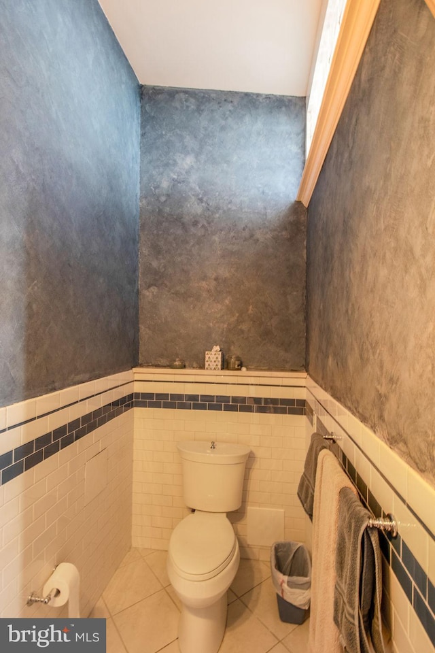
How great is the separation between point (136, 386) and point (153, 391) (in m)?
0.12

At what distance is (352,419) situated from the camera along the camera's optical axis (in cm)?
109

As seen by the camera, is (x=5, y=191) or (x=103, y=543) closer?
(x=5, y=191)

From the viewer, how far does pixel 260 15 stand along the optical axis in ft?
5.63

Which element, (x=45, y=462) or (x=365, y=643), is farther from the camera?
(x=45, y=462)

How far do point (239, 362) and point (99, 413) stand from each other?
942 millimetres

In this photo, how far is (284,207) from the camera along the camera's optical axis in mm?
2246

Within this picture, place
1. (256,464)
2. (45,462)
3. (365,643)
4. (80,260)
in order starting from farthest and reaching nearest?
(256,464) → (80,260) → (45,462) → (365,643)

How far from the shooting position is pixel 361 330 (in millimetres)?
1031

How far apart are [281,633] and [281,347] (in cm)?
151

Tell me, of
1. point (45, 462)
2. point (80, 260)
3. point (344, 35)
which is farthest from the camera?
point (80, 260)

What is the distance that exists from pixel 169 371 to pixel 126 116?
1.65 metres

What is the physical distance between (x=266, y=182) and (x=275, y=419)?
1.61 metres

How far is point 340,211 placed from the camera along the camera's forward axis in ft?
4.28

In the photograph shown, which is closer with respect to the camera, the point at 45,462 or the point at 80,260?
the point at 45,462

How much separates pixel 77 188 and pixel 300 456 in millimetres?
1994

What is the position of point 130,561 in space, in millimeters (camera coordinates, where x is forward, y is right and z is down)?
(2055, -550, 1478)

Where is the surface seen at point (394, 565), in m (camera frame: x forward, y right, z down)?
(0.74, 0.40, 0.54)

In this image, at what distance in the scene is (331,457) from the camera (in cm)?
113

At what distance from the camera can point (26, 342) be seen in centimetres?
118

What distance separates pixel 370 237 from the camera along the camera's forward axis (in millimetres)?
956

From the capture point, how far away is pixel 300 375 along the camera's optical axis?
213cm

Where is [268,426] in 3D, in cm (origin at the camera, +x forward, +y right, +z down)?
(215, 33, 66)
